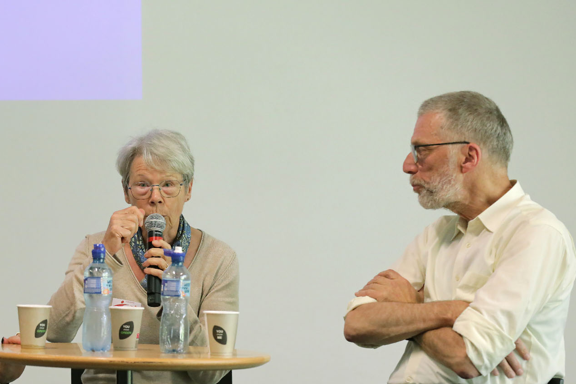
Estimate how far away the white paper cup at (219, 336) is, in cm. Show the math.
Endpoints: (221, 311), (221, 355)
Real size ~ 9.9 cm
Apparent size = 355 - 311 = 44 px
Focal length ~ 3180 px
Depth = focal length * real size / apparent size = 3180 * 9.9 / 44 = 715.5 cm
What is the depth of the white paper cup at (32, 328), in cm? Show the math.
Endpoints: (34, 304), (34, 347)
Real size ~ 9.6 cm
Apparent size = 347 - 304 = 43 px
Depth = focal length * real size / apparent size = 3180 * 9.6 / 43 = 710.0 cm
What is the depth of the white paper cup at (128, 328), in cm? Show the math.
Endpoints: (126, 305), (126, 350)
Real size ~ 9.9 cm
Apparent size = 350 - 305 = 45 px
Depth = focal length * real size / apparent size = 3180 * 9.9 / 45 = 699.6 cm
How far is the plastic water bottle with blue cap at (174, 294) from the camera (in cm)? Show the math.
Endpoints: (176, 247), (173, 354)
Real size ~ 24.0 cm
Apparent size = sqrt((176 - 173)**2 + (354 - 247)**2) = 107 px
Depth = focal length * real size / apparent size = 3180 * 24.0 / 107 = 713.3 cm
